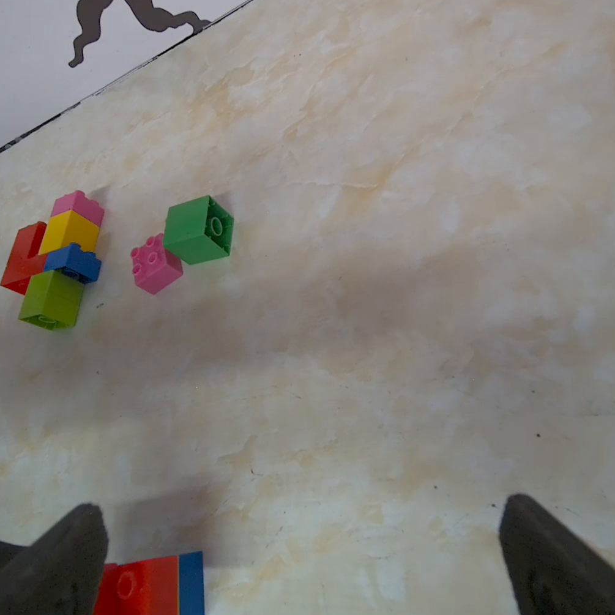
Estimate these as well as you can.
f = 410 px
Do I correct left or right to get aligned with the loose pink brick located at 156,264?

left

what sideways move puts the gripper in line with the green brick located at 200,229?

left: 7.5 cm

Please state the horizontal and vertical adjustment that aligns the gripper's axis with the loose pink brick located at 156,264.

left: 11.4 cm and down: 3.6 cm

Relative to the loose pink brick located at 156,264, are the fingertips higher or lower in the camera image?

lower

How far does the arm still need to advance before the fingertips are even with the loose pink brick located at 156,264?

roughly 22.6 cm

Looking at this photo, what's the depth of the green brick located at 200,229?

roughly 29.0 cm

